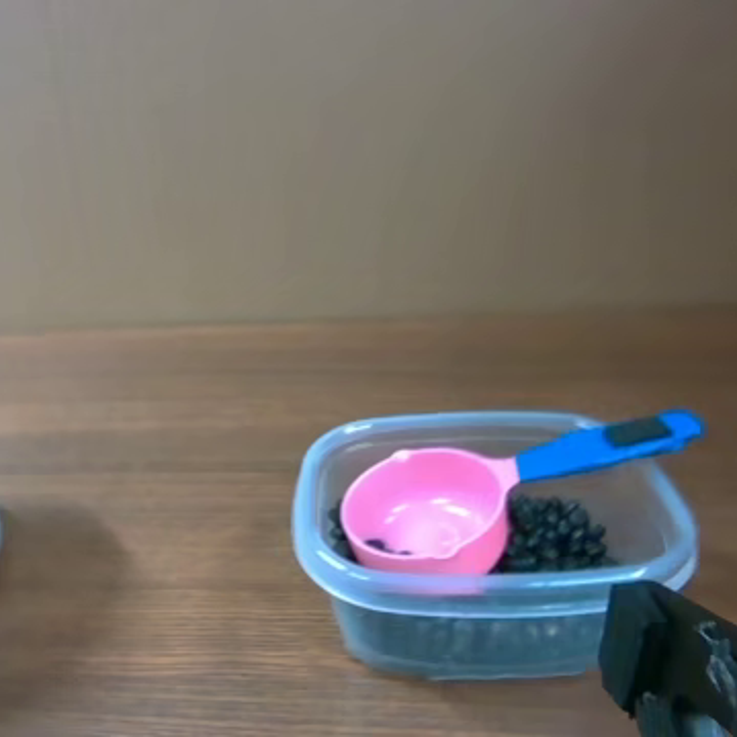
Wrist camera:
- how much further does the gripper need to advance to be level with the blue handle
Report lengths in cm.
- 17.8 cm
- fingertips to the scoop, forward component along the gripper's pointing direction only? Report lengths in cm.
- 18.9 cm
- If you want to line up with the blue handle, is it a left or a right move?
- Right
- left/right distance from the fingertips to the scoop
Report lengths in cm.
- Right 5.7 cm
